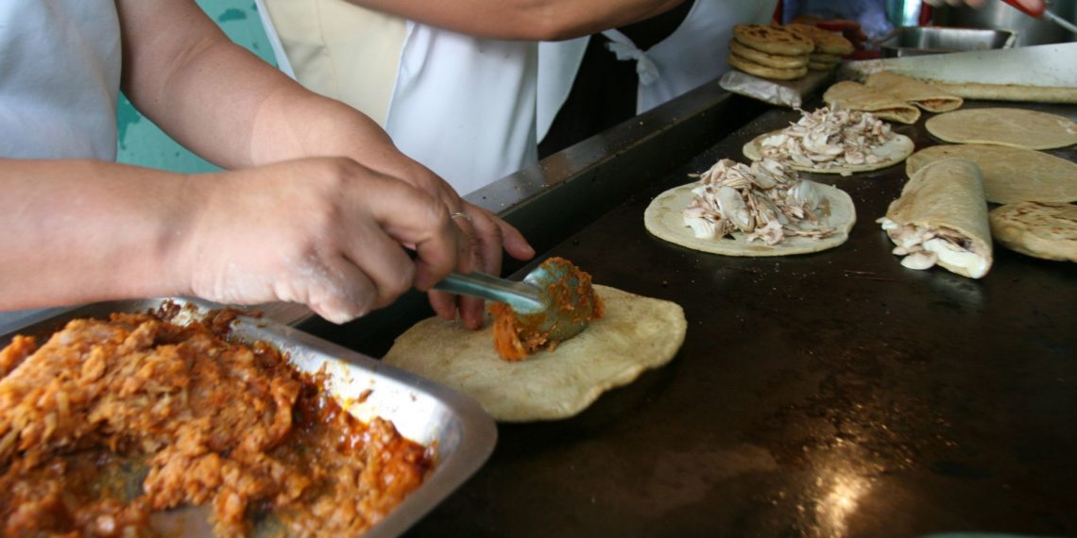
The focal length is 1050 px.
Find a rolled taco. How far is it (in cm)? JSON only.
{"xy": [943, 220], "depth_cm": 77.2}
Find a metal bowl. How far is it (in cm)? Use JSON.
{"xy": [943, 40], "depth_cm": 137.0}
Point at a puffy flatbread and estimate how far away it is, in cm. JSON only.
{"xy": [546, 371], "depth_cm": 64.9}
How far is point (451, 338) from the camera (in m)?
0.682
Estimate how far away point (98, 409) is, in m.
0.532
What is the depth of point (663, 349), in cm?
66.4
